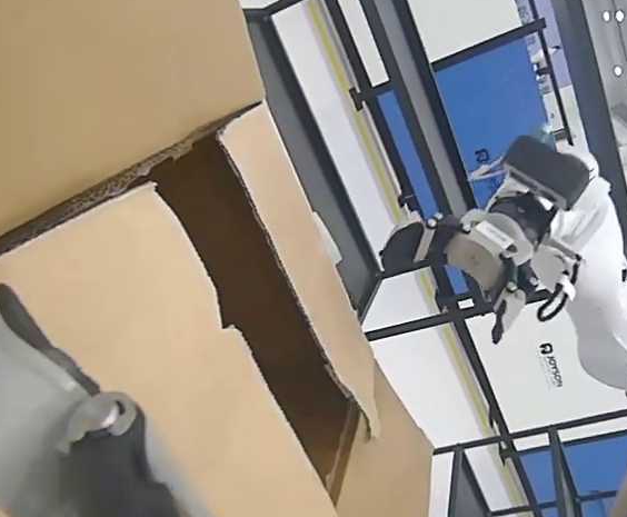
<question>What's the distance to the spot at pixel x=50, y=82 from the camera position?
1) 31.4 cm
2) 48.5 cm
3) 20.3 cm</question>
<answer>3</answer>
<question>Tell me the distance from the viewpoint to the spot at pixel x=506, y=284.
1) 45.2 cm
2) 21.7 cm
3) 10.4 cm</question>
<answer>1</answer>
<question>What distance is the spot at pixel x=29, y=25 from the camera at?
1) 19.7 cm
2) 29.6 cm
3) 13.1 cm</question>
<answer>1</answer>
